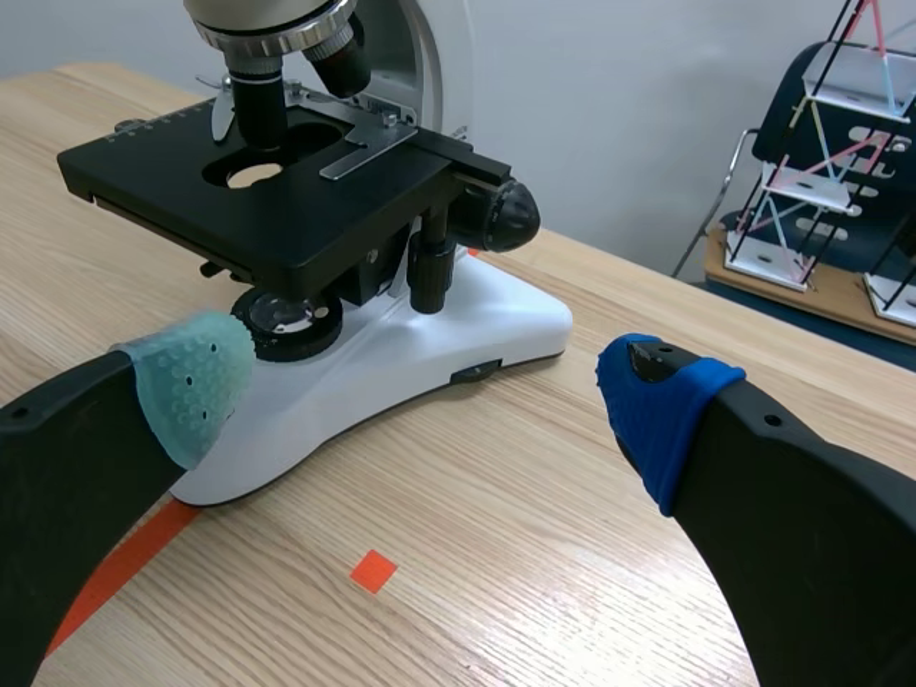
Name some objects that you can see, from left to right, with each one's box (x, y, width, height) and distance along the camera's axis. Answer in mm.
- orange tape strip: [46, 500, 154, 156]; 300 mm
- white microscope: [59, 0, 512, 505]; 255 mm
- orange tape square: [351, 550, 47, 44]; 311 mm

